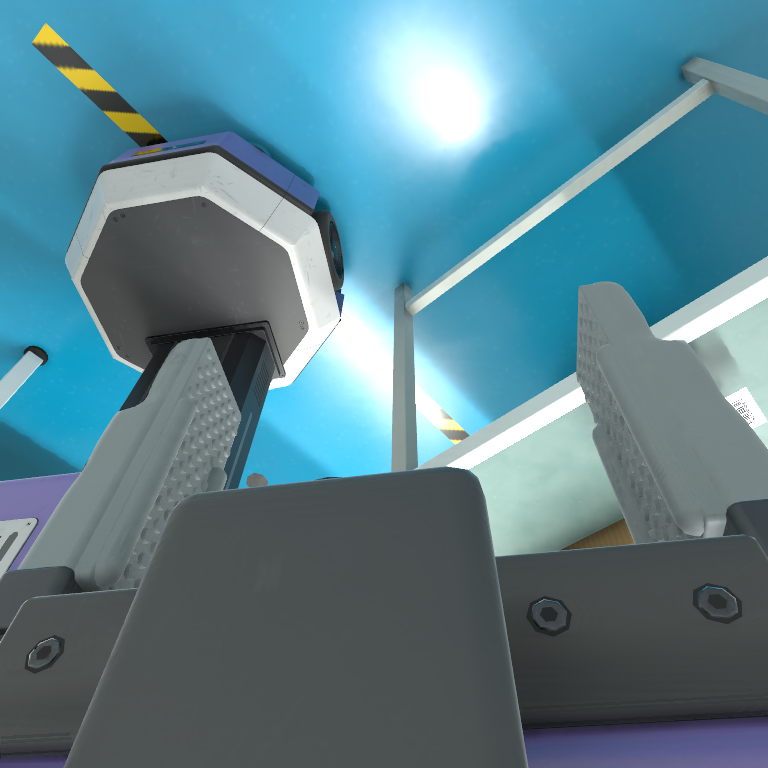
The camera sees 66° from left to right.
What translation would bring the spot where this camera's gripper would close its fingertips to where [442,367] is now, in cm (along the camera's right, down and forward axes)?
(14.3, -3.4, 130.6)

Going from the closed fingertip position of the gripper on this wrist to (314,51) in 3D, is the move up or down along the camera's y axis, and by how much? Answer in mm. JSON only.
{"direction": "up", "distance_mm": 597}

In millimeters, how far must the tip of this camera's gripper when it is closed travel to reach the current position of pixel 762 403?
704

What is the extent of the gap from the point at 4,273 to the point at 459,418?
1.15m

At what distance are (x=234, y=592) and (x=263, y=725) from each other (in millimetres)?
12

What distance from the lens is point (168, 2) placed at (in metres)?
1.03

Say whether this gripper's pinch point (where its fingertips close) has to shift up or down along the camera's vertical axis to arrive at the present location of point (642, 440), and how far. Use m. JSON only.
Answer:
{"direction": "down", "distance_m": 0.017}

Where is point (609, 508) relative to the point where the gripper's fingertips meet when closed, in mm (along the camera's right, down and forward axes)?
(309, 180, 654)

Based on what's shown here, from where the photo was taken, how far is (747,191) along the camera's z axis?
119.4cm

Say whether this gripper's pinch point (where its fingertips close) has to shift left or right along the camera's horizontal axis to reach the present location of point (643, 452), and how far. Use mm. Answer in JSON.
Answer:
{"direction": "right", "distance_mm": 41}

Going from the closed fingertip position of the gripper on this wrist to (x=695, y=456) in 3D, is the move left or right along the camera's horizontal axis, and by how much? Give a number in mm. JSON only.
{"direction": "right", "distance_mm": 46}

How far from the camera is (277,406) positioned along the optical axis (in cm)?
154.9

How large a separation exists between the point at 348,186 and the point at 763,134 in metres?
0.81

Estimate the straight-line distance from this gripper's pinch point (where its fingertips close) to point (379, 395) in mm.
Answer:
1363

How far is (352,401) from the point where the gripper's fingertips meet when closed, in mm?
1379

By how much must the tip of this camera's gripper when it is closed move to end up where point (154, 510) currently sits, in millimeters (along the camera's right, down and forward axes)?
(-49, 33, -42)

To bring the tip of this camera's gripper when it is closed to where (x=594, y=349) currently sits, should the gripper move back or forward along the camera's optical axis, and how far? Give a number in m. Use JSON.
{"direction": "back", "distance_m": 0.022}

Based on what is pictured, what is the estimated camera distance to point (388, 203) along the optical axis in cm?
122.5

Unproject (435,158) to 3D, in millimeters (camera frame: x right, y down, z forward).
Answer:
(103, -450, 1170)

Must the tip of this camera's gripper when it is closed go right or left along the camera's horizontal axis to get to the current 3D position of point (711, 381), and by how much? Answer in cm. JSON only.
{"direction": "right", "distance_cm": 5.7}
